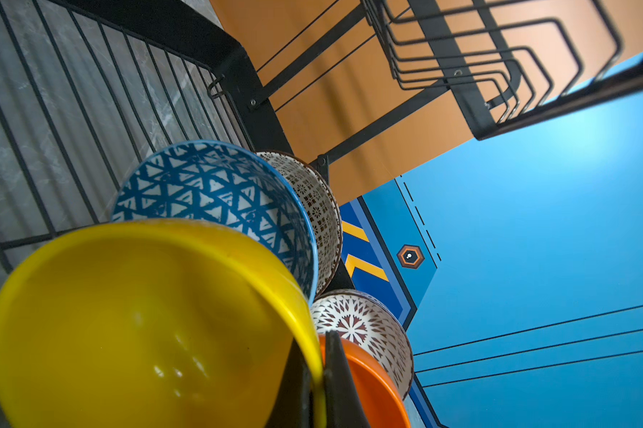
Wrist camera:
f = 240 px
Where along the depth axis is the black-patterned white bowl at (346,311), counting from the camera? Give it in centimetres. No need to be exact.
24cm.
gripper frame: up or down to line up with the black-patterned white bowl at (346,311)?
Down.
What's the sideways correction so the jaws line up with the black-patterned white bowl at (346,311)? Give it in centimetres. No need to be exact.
2cm to the right.
